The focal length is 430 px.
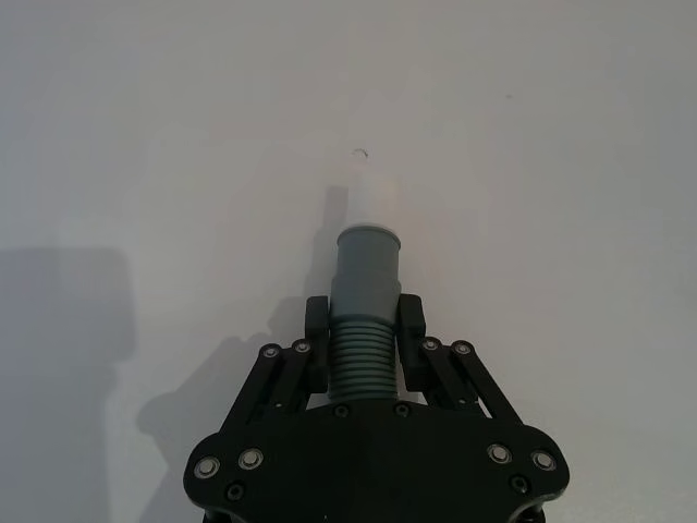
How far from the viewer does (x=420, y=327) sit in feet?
0.53

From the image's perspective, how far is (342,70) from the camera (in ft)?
0.82

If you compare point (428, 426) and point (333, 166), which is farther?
point (333, 166)

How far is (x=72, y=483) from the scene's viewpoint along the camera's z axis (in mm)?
152

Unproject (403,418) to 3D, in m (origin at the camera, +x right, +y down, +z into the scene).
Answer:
(0.015, 0.042, 0.117)

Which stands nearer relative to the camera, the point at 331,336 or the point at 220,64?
the point at 331,336

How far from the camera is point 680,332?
19.2 centimetres

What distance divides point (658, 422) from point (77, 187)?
0.896 feet

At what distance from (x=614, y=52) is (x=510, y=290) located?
0.20 metres

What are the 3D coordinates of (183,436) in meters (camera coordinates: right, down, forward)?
(-0.063, 0.066, 0.162)

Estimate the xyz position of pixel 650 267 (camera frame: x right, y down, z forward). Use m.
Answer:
(0.148, 0.002, 0.207)

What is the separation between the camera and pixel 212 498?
0.10 meters

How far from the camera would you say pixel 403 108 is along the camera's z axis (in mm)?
240

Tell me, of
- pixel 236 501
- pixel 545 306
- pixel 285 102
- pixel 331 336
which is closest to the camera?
pixel 236 501

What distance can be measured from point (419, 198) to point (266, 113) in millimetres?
95

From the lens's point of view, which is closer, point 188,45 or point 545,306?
point 545,306

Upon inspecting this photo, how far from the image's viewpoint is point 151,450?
6.26 inches

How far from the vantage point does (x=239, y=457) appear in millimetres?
107

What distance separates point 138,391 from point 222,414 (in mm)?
33

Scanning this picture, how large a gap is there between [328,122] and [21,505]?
0.21 metres

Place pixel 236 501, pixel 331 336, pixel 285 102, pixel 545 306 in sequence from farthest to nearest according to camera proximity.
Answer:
pixel 285 102
pixel 545 306
pixel 331 336
pixel 236 501

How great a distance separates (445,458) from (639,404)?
0.397 ft

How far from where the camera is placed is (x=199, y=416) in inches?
6.52
